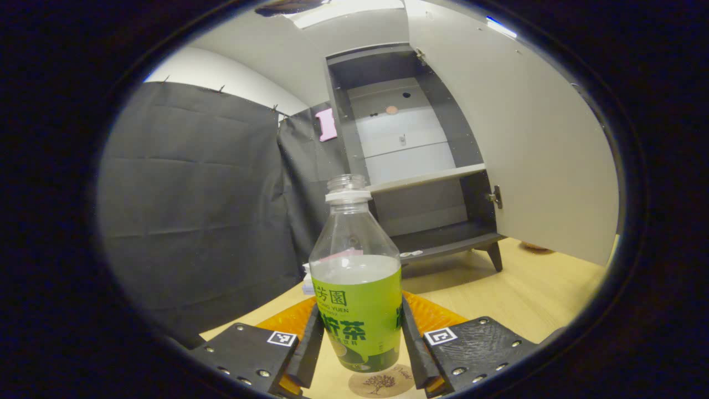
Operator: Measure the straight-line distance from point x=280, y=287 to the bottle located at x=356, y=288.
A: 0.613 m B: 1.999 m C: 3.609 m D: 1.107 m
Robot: D
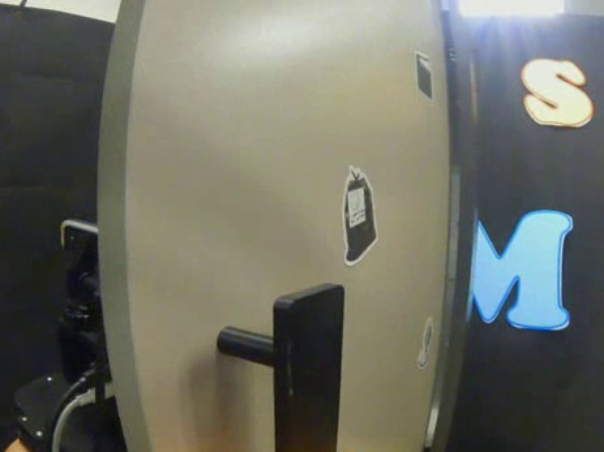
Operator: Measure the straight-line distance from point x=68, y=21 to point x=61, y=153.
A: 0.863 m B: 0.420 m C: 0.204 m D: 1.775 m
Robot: B
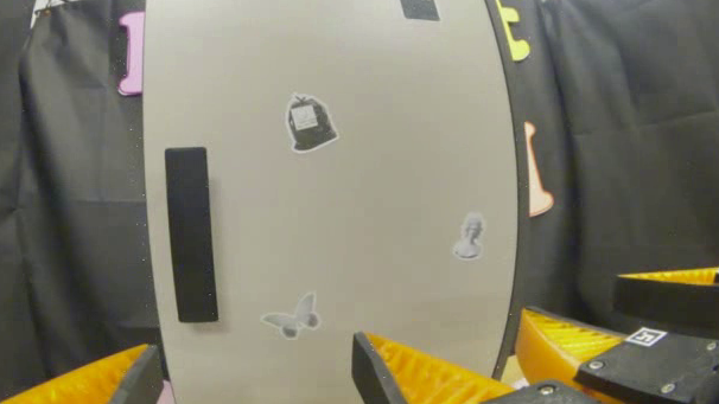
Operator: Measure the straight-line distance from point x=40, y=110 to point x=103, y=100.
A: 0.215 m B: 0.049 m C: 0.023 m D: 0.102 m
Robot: A
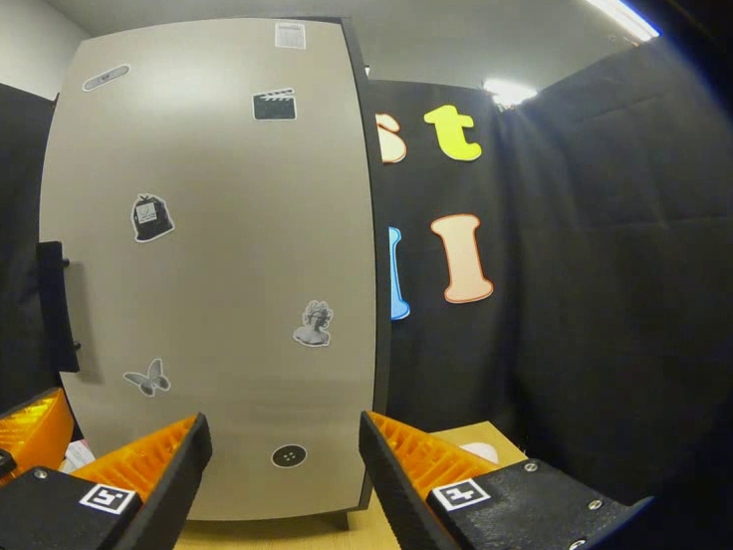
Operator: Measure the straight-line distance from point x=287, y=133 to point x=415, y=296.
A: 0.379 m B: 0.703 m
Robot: B
